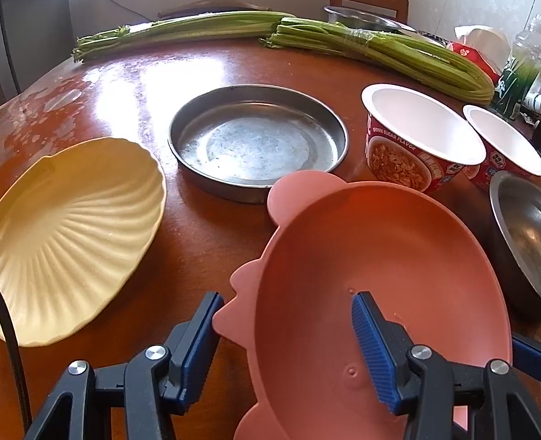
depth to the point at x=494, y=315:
108 mm
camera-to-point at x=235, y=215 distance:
174 mm
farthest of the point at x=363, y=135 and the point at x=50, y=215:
the point at x=363, y=135
